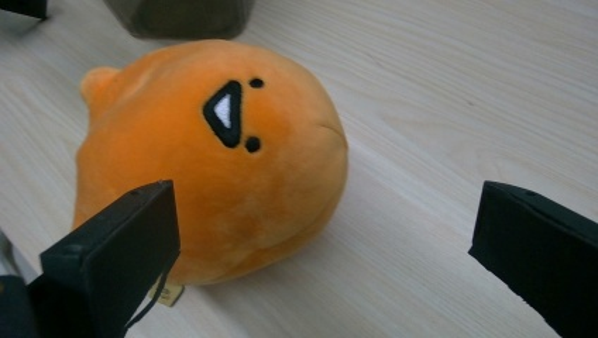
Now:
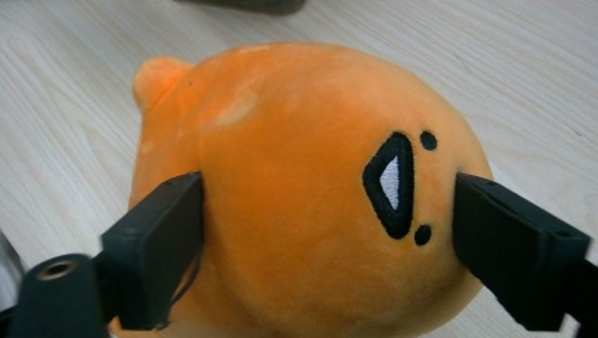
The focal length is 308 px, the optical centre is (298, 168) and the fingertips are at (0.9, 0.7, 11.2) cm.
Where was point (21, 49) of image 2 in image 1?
[15, 87]
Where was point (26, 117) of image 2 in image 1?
[18, 137]
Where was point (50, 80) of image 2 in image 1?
[38, 108]
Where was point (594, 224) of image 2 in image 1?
[485, 172]
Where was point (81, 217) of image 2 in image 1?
[60, 207]
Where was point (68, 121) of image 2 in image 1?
[51, 137]
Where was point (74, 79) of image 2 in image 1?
[56, 105]
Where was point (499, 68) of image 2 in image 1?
[405, 60]
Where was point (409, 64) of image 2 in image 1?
[329, 65]
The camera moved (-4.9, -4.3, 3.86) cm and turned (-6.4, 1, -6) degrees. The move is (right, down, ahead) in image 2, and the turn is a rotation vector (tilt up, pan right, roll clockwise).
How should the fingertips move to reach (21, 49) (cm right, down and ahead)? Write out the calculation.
In image 1: (15, 87)
Lens distortion: small
Corrected for the turn = (15, 87) rotated by (6.4, -1, 6) degrees = (5, 16)
Shift in y = 16 - 49 = -33 px
Pixels from centre = 16 - 168 = -152 px
Depth = (focal length * move down - pixels from centre * move ahead) / shift = (308 * (-4.3) - (-152) * 3.86) / (-33) = (-1324.4 - (-586.72)) / (-33) = -737.68 / (-33) = 22.4 cm
Right of the camera ~ -20.3 cm
Down from the camera ~ -8.8 cm
Offset = (right, down, depth) - fingertips = (-20.3, -8.8, 22.4) - (0.9, 0.7, 11.2) = (-21.2, -9.5, 11.2) cm
Is that point where the fingertips would close? no
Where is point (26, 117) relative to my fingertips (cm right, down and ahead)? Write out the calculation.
In image 1: (18, 137)
Lens distortion: small
Corrected for the turn = (18, 137) rotated by (6.4, -1, 6) degrees = (8, 70)
Shift in y = 70 - 117 = -47 px
Pixels from centre = 70 - 168 = -98 px
Depth = (focal length * move down - pixels from centre * move ahead) / shift = (308 * (-4.3) - (-98) * 3.86) / (-47) = (-1324.4 - (-378.28)) / (-47) = -946.12 / (-47) = 20.1 cm
Right of the camera ~ -18.0 cm
Down from the camera ~ -3.4 cm
Offset = (right, down, depth) - fingertips = (-18.0, -3.4, 20.1) - (0.9, 0.7, 11.2) = (-18.9, -4.1, 8.9) cm
Is that point where the fingertips would close? no
